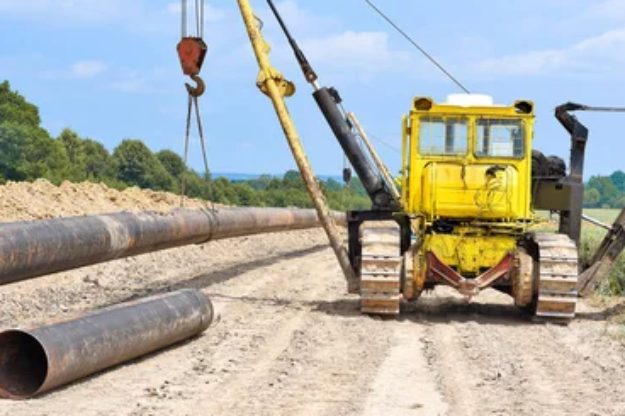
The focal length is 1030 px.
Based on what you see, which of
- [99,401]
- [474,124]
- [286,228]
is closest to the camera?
[99,401]

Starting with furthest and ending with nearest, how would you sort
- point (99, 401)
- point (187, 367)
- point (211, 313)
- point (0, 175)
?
point (0, 175), point (211, 313), point (187, 367), point (99, 401)

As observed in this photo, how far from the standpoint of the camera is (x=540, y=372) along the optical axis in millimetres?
11176

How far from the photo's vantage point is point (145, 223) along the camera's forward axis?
15.2 meters

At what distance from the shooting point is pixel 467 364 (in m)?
11.6

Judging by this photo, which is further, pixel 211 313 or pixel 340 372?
pixel 211 313

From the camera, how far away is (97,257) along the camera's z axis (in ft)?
43.3

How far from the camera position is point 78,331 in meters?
9.69

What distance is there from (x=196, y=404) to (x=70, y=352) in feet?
4.33

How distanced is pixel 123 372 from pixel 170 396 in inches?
50.5

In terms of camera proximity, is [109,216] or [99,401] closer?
[99,401]

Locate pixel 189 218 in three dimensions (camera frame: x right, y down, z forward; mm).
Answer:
(-2182, 180, 18247)

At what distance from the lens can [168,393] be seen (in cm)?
937

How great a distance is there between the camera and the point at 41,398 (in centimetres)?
905

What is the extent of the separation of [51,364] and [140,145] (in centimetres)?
5288

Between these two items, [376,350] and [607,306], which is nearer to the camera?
[376,350]

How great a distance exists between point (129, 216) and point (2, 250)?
4634 mm

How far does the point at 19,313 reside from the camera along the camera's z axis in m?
14.3

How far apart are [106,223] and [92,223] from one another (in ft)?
1.69

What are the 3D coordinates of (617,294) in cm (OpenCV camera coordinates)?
(589, 167, 2008)

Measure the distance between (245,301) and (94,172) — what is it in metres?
45.5

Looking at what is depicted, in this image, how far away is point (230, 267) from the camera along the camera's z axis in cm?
2288

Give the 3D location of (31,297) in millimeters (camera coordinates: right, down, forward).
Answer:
(-4269, 1367, 15638)
